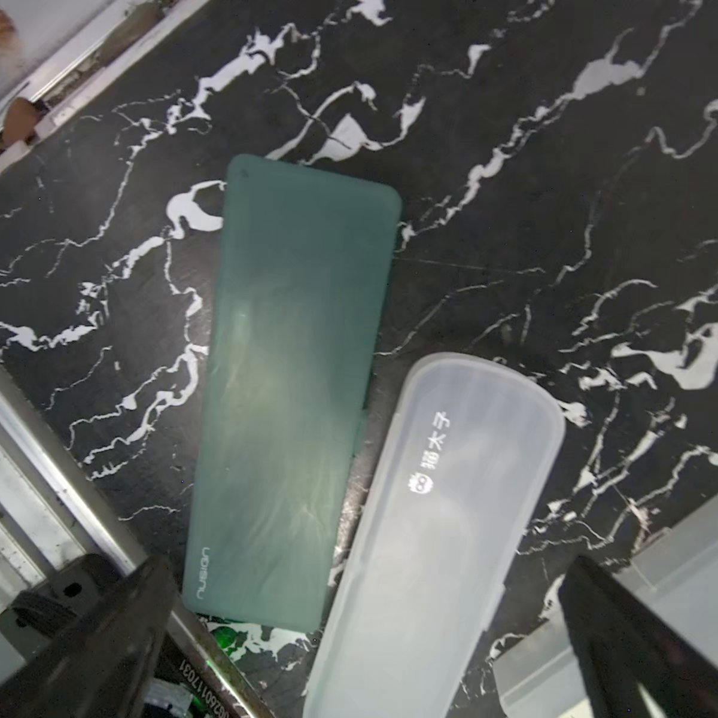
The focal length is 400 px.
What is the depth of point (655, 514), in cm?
20.3
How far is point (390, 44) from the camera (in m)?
0.165
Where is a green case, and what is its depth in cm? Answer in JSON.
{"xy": [294, 384], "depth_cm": 17.1}
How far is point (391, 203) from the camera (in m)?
0.153
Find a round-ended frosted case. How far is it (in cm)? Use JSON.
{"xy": [435, 528], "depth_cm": 18.9}
